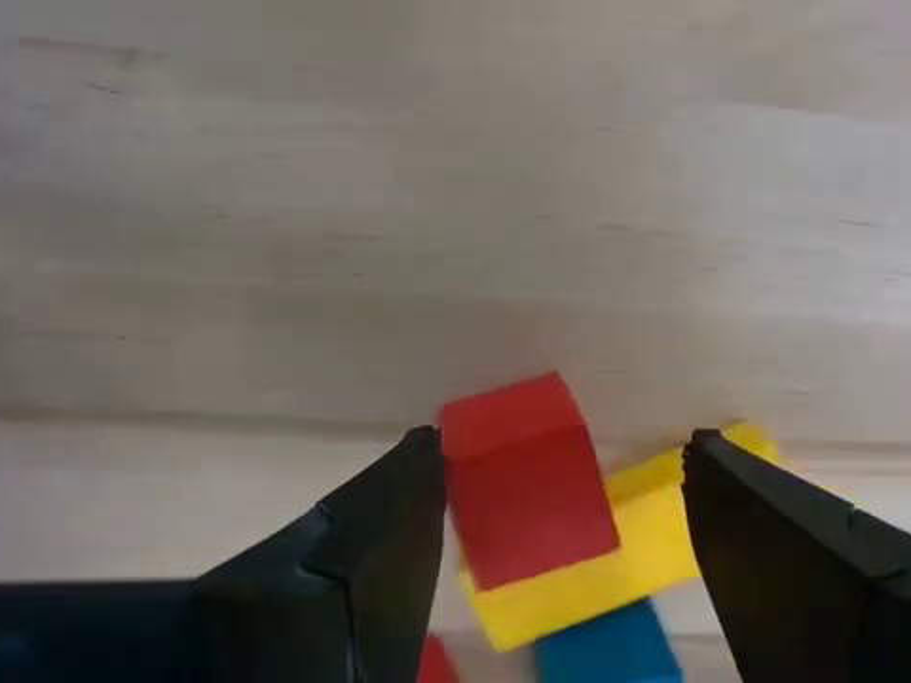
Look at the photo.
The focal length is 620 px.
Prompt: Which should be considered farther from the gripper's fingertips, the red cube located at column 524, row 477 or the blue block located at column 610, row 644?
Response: blue block

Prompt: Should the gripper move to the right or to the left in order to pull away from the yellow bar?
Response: left

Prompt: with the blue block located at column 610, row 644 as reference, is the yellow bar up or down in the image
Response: up

